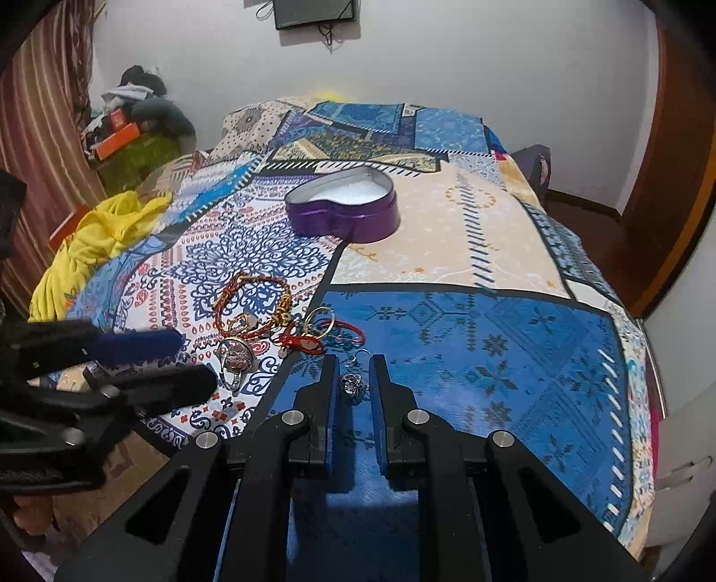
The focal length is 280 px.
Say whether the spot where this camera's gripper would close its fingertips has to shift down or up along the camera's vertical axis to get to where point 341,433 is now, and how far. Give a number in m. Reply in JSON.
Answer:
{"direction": "down", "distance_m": 0.022}

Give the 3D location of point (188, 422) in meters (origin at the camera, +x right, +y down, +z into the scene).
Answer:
(-0.083, 0.065, 0.115)

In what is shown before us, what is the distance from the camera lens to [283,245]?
23.0 centimetres

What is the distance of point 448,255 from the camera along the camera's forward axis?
0.184 meters

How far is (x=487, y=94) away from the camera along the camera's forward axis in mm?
1001

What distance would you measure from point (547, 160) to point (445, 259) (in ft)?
4.525

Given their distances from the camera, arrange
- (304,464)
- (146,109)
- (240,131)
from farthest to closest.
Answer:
(146,109) > (240,131) > (304,464)

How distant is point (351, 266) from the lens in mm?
193

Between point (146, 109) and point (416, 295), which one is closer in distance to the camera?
point (416, 295)

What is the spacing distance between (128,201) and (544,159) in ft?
5.490

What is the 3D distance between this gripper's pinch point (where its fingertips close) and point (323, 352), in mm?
23

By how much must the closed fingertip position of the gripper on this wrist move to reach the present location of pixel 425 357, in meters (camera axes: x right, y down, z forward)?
(0.036, -0.007, 0.002)

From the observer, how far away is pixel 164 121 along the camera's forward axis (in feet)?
3.700

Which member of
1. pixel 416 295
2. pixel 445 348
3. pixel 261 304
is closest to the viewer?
pixel 445 348

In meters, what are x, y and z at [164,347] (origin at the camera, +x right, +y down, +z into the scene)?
(-0.100, 0.027, 0.123)

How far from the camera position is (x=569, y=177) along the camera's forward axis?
47.28 inches

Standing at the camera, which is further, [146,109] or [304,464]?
[146,109]

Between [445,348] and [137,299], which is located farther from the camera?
[137,299]

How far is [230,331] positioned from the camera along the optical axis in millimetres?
167

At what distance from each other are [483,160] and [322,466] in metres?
0.681

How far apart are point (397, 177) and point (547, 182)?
4.173 ft

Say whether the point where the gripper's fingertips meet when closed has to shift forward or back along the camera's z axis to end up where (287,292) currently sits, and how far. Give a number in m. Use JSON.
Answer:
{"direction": "forward", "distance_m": 0.053}

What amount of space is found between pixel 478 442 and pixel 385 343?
3.13 inches

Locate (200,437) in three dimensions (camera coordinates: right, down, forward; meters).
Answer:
(-0.043, 0.041, 0.064)

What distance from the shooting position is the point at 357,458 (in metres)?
0.098

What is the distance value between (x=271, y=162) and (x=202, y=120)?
1532 mm

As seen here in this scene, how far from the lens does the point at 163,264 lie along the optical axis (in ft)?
0.645
